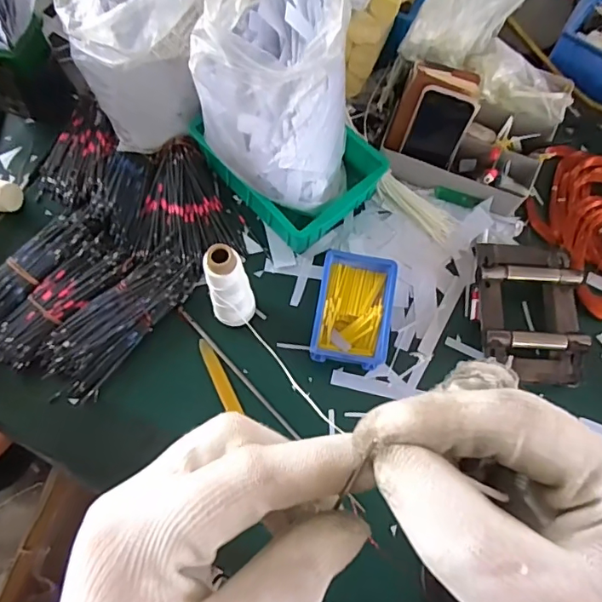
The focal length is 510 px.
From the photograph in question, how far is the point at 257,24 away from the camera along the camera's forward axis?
2.040ft

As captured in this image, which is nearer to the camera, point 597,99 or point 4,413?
point 4,413

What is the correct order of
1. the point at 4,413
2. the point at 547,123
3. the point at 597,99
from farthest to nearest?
1. the point at 597,99
2. the point at 547,123
3. the point at 4,413

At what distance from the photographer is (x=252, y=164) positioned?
612 millimetres

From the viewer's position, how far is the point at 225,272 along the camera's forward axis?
55.6 cm

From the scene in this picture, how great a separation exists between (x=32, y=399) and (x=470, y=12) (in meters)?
0.758

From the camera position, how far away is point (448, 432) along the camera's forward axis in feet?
0.466

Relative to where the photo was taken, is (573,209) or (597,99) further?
(597,99)

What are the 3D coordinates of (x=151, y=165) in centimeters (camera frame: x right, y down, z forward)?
(-22.2, -19.9, 76.3)

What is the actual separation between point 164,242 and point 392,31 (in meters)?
0.480

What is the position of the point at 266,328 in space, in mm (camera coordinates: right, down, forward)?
(-48, 39, 712)

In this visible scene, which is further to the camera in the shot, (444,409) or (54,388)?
(54,388)

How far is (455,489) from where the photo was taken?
13.4cm

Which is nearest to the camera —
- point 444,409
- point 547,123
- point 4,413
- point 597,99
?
point 444,409

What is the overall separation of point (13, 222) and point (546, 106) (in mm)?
776

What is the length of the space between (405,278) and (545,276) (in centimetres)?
18.8

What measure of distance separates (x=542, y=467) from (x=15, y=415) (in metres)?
0.681

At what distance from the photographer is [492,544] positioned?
5.02 inches

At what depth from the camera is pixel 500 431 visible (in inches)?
5.58

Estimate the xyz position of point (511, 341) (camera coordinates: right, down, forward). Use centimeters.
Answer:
(27.2, 5.3, 65.4)

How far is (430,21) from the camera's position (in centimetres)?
70.3

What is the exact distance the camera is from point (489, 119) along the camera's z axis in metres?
0.711

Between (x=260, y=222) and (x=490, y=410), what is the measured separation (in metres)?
0.650
